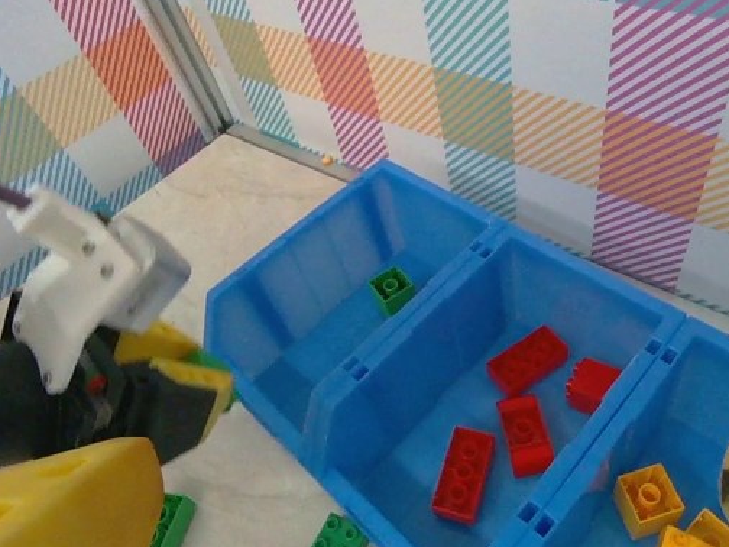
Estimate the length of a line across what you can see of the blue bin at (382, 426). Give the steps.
Actual size ≈ 24.3 cm
Edge pixels: (367, 534), (588, 264)
Size in the image = √((588 - 367)² + (534 - 264)²) = 349 px
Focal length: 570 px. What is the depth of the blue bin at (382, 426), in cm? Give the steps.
Depth = focal length × actual size / size in the image = 570 × 24.3 / 349 = 39.7 cm
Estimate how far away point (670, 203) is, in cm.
48.4
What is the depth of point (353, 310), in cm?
56.5
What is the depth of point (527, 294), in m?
0.484
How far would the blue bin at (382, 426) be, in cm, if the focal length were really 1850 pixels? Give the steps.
Depth = focal length × actual size / size in the image = 1850 × 24.3 / 349 = 128.8 cm
